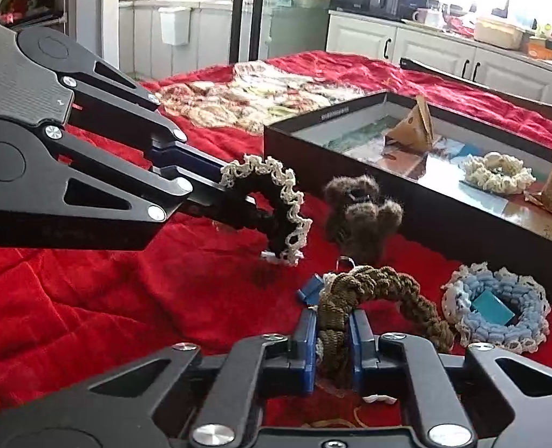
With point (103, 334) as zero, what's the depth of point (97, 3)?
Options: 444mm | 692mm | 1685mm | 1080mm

1080mm

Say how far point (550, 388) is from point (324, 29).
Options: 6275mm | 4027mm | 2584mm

2584mm

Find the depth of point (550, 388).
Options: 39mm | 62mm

62mm

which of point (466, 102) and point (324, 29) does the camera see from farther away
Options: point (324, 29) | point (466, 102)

point (324, 29)

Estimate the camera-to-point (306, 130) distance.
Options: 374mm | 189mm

374mm

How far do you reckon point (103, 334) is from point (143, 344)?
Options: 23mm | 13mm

23mm

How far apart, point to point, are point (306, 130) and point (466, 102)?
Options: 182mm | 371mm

371mm

